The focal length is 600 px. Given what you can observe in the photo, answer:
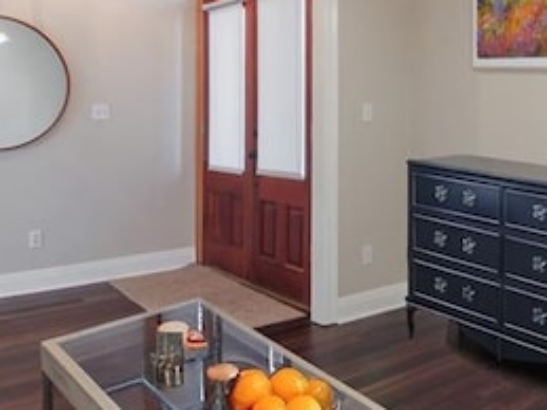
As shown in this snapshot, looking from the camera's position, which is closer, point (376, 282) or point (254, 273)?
point (376, 282)

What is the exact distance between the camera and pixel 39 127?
4.42m

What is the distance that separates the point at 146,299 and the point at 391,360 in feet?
6.06

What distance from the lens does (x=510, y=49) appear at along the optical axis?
3.04m

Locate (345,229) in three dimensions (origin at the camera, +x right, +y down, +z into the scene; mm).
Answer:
(448, 137, 3650)

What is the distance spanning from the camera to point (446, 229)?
3.04 m

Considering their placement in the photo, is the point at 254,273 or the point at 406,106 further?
the point at 254,273

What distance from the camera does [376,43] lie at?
3597mm

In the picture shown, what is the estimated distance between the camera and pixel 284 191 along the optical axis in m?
4.16

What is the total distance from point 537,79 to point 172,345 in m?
2.15

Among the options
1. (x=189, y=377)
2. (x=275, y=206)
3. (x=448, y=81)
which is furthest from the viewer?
(x=275, y=206)

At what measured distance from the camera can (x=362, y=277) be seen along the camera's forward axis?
12.3 ft

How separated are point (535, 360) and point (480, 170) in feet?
2.98

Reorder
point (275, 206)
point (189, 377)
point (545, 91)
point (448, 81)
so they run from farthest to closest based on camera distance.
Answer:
point (275, 206) → point (448, 81) → point (545, 91) → point (189, 377)

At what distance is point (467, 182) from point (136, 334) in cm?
161

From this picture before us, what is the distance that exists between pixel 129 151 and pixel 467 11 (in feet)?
8.93

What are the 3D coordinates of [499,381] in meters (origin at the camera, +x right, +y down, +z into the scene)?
(1.05, 0.81, 2.76)

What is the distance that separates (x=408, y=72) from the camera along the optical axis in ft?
12.3

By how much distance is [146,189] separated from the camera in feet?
16.1

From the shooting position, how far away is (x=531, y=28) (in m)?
2.90

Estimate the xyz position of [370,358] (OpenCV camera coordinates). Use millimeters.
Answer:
(513, 765, 3148)

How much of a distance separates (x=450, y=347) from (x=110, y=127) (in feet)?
9.54
